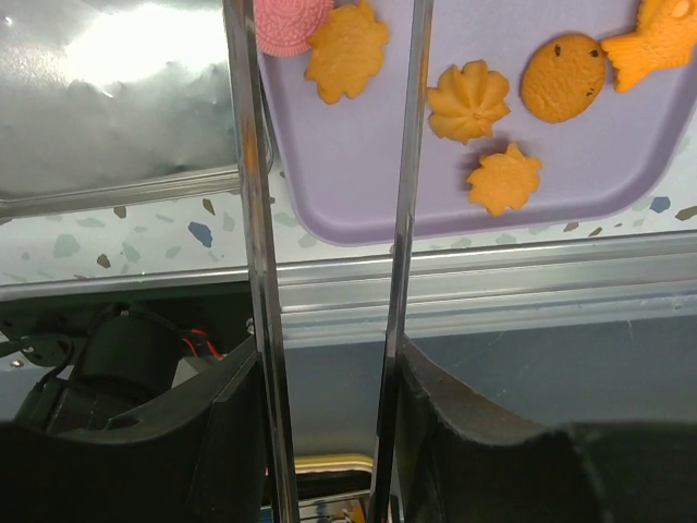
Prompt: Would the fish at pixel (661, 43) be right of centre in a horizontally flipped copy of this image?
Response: no

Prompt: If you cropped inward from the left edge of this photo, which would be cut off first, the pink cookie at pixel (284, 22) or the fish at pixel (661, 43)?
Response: the pink cookie

